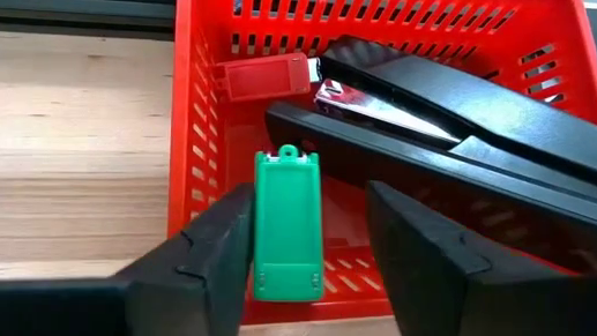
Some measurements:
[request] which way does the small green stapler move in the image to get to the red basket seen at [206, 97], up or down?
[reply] up
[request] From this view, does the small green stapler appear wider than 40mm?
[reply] no
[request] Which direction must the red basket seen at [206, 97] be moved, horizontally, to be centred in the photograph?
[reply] right
